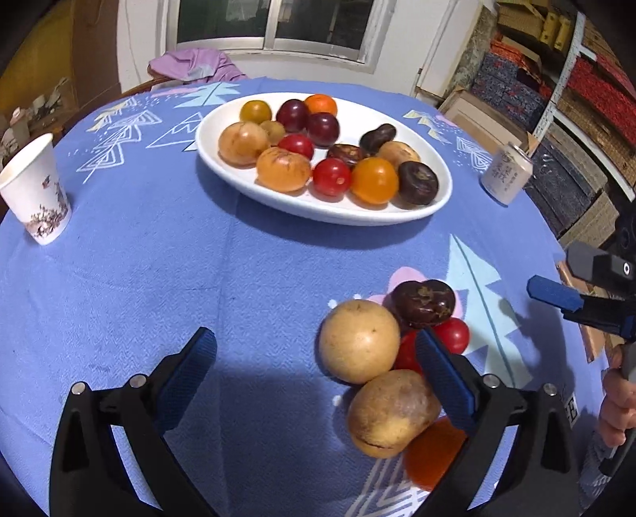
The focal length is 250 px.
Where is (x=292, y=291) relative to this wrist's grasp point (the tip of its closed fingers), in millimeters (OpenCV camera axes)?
(-13, -17, 17)

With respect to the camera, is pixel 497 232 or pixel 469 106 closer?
pixel 497 232

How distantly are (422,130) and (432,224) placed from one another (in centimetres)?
27.7

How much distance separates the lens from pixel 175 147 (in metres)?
0.218

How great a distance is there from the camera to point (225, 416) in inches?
3.89

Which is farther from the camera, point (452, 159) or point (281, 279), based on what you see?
point (452, 159)

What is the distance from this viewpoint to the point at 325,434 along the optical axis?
0.103 meters

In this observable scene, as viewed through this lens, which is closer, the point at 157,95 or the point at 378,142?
the point at 378,142

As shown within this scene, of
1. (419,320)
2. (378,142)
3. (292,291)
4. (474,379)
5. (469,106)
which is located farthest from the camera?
(469,106)

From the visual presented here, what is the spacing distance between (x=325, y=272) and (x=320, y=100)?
0.219m

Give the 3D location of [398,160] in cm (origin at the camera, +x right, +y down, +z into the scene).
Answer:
(7.8, -9.4, 20.3)

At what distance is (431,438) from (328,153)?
0.220 metres

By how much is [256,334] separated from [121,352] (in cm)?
8.4

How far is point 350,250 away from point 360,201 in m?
0.047

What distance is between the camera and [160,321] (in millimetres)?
119

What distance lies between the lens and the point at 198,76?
665mm

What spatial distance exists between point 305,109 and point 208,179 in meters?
0.133

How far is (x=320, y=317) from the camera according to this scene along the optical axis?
0.464ft

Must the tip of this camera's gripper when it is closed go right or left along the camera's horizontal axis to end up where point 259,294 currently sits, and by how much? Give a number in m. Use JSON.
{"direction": "left", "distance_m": 0.032}

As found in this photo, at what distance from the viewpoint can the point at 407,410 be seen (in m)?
0.080

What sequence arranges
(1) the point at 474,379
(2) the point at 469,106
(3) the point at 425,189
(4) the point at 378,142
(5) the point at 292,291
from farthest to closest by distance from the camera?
(2) the point at 469,106
(4) the point at 378,142
(3) the point at 425,189
(5) the point at 292,291
(1) the point at 474,379

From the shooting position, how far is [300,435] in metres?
0.101

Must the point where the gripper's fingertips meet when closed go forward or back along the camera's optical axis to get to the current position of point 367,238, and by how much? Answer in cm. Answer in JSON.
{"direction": "forward", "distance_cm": 5.5}

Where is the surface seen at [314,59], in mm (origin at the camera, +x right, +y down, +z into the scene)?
(0, -1084, 977)

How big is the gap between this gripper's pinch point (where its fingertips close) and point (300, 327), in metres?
0.010

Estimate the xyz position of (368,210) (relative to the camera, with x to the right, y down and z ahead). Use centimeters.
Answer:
(4.4, -4.1, 18.9)

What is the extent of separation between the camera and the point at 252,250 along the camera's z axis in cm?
15.9
